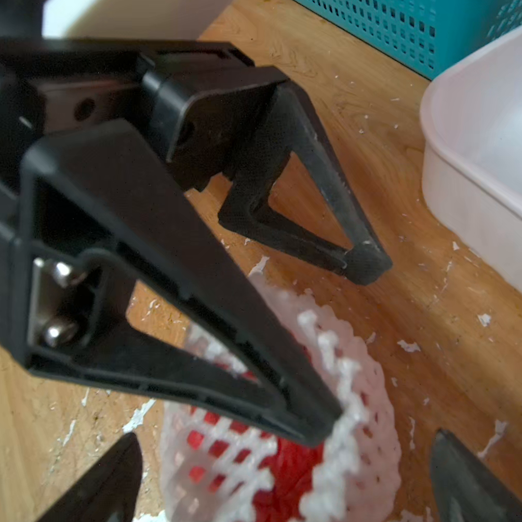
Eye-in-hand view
fingertips to the teal plastic basket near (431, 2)	29 cm
fingertips to the white tray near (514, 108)	17 cm right; 6 cm up; 21 cm forward
